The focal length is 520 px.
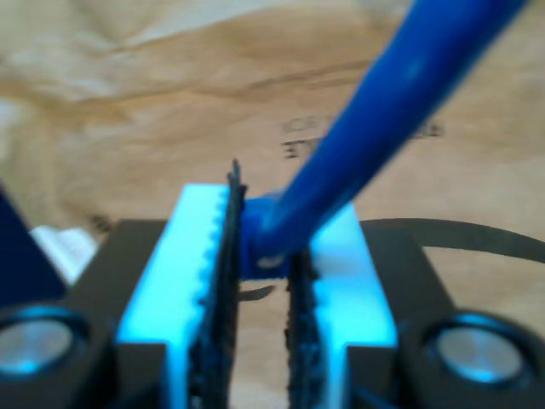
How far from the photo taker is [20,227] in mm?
391

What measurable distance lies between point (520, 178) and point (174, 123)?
204 mm

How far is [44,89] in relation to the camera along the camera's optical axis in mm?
313

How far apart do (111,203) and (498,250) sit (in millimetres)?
258

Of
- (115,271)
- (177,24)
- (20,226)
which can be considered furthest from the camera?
(20,226)

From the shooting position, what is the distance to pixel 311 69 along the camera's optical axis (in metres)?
0.280

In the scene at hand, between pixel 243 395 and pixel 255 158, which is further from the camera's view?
pixel 243 395

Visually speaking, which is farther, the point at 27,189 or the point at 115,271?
the point at 27,189

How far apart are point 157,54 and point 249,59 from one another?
2.05 inches

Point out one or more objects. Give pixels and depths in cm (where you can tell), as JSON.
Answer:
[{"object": "cable", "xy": [383, 118]}, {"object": "brown paper mailer", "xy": [129, 111], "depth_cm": 31.3}]

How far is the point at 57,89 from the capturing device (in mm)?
311

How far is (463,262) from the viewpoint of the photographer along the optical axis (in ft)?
1.122

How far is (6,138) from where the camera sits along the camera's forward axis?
0.342 meters

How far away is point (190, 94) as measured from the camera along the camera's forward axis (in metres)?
0.300

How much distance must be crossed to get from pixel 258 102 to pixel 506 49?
13.1 centimetres

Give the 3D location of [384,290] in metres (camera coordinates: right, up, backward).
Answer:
(0.015, -0.013, -0.075)

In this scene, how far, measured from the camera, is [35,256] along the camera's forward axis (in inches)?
15.98

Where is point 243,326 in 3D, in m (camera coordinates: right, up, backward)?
(-0.029, -0.100, -0.419)
